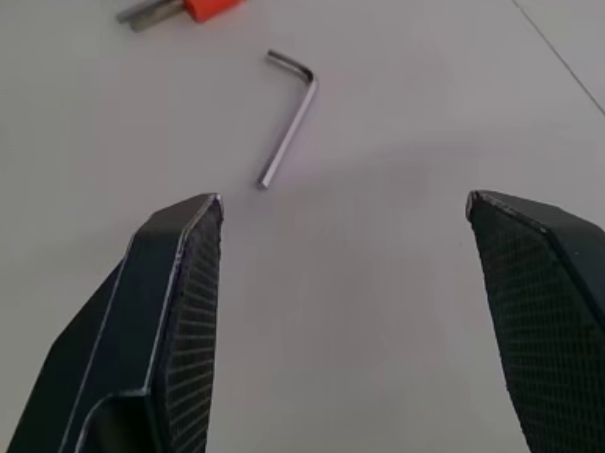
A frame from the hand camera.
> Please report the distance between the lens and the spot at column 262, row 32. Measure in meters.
0.291 m
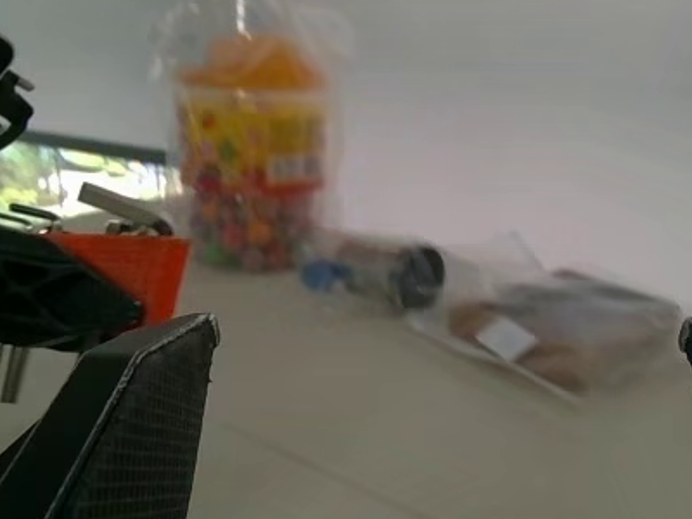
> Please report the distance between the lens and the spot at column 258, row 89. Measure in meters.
0.632 m
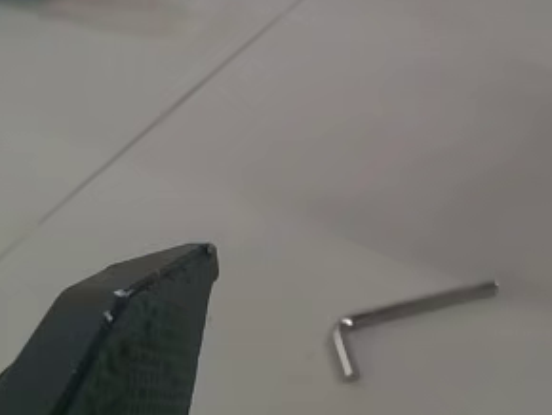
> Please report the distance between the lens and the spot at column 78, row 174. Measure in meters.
0.356 m
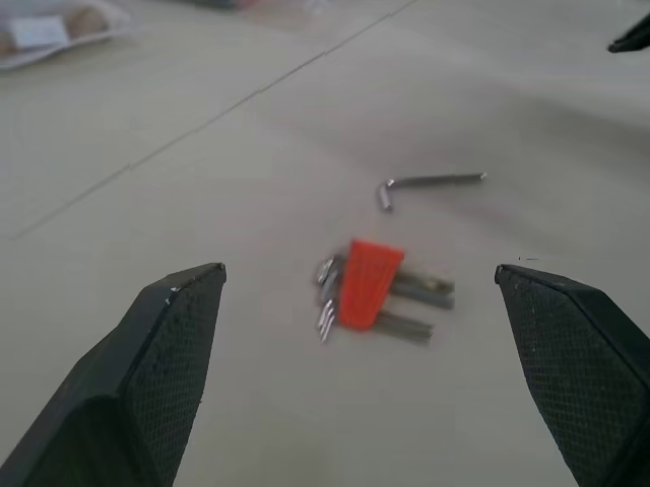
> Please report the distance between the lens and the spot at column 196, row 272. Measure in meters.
0.089 m
